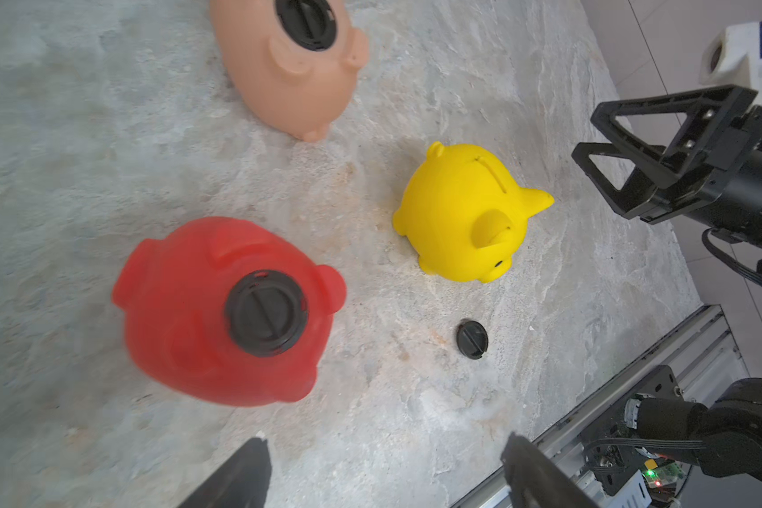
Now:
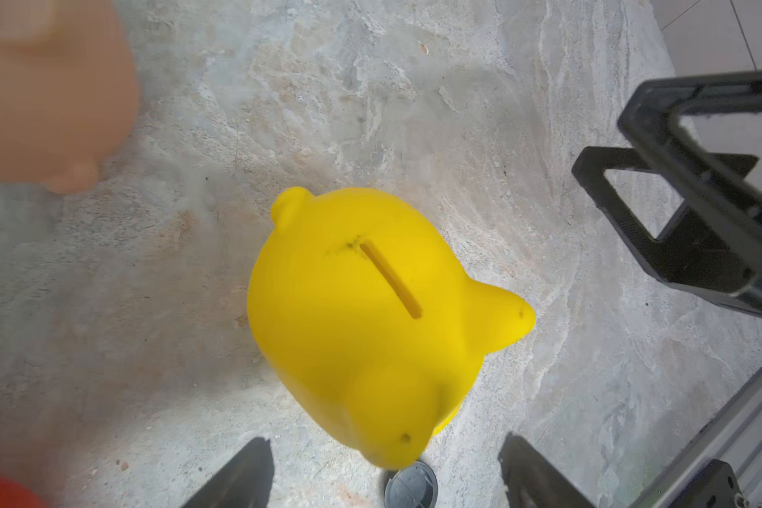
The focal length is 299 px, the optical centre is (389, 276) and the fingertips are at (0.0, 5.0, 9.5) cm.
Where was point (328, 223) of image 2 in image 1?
[461, 153]
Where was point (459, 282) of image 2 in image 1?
[517, 187]
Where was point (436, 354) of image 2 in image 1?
[508, 216]
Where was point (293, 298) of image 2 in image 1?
[449, 181]
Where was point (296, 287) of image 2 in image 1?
[451, 176]
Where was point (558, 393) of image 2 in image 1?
[556, 303]
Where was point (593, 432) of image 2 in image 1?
[579, 331]
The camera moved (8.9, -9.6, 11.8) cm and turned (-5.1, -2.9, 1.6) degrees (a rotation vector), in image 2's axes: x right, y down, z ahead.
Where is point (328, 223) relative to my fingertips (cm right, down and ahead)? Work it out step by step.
Same point in image 1: (461, 153)
Lens distortion: small
Without the rotation = (461, 153) rotated by (5.1, 2.9, -1.6) degrees = (477, 116)
Parallax in x = 477 - 328 = 149 px
Pixels from centre = 477 - 389 = 88 px
Depth = (focal length * move right - pixels from centre * move ahead) / parallax = (299 * 8.9 - 88 * 11.8) / 149 = (2661.1 - 1038.4) / 149 = 1622.7 / 149 = 10.9 cm
Right of the camera = (x - centre x) * depth / focal length = (328 - 389) * 10.9 / 299 = -2.2 cm
Down from the camera = (y - centre y) * depth / focal length = (223 - 276) * 10.9 / 299 = -1.9 cm
From the fingertips = (right, down, depth) - fingertips = (-2.2, -1.9, 10.9) - (0.0, 5.0, 9.5) = (-2.2, -6.9, 1.4) cm
If I closed now, would that point be between the fingertips? no
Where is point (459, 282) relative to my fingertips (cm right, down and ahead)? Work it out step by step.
Same point in image 1: (517, 187)
Lens distortion: small, but non-square pixels can throw off triangulation
Depth ~ 12.5 cm
Right of the camera = (x - centre x) * depth / focal length = (459 - 389) * 12.5 / 299 = 2.9 cm
Down from the camera = (y - centre y) * depth / focal length = (282 - 276) * 12.5 / 299 = 0.3 cm
From the fingertips = (right, down, depth) - fingertips = (2.9, 0.3, 12.5) - (0.0, 5.0, 9.5) = (2.9, -4.7, 3.0) cm
If I closed now, would that point be between the fingertips? no
